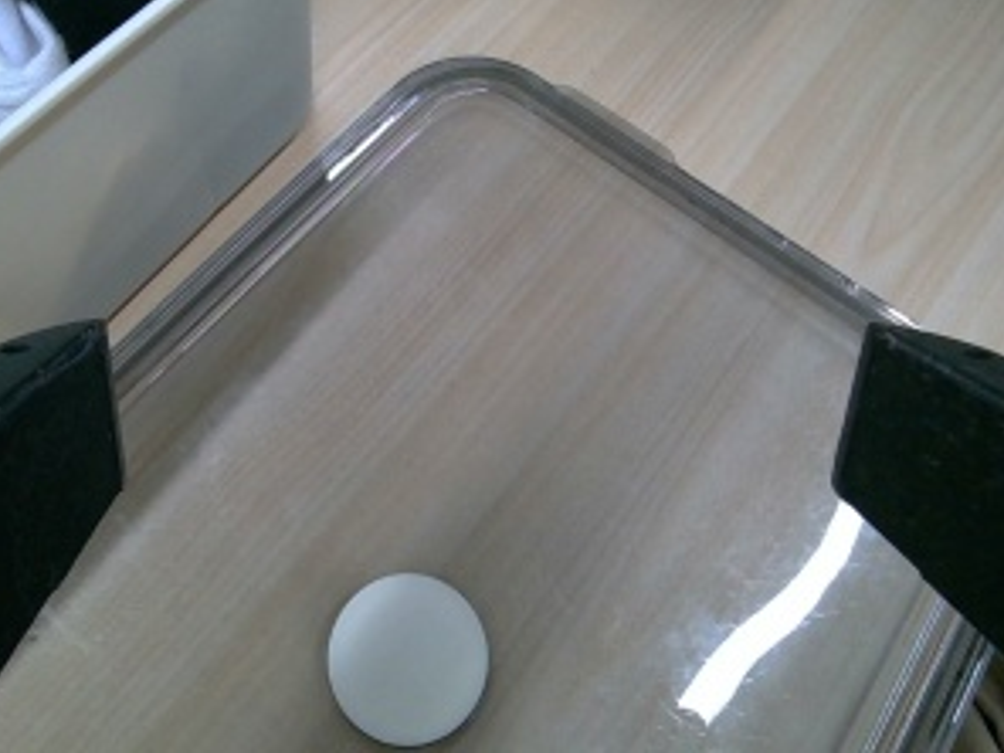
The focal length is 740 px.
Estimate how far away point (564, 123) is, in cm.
22.2
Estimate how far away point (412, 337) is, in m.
0.195
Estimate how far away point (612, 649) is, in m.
0.169
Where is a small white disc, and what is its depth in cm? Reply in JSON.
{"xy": [408, 639], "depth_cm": 16.3}
